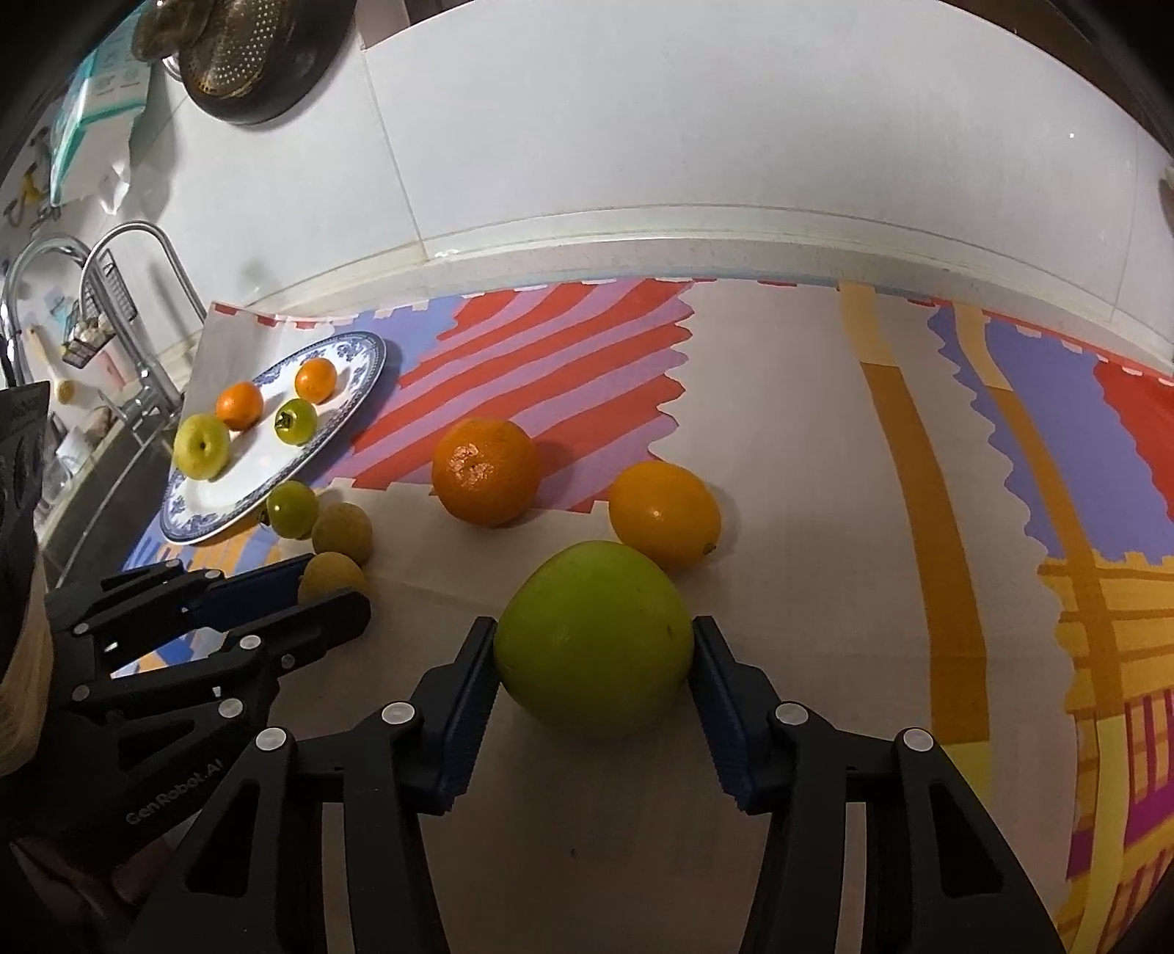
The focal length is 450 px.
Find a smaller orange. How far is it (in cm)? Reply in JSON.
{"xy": [486, 468], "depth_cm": 15.4}
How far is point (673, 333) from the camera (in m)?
0.247
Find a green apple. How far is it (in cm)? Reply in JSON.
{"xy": [593, 643], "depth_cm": 9.1}
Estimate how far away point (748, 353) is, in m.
0.225
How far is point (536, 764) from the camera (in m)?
0.115
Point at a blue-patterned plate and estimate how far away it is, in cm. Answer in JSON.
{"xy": [242, 488], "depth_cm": 22.8}
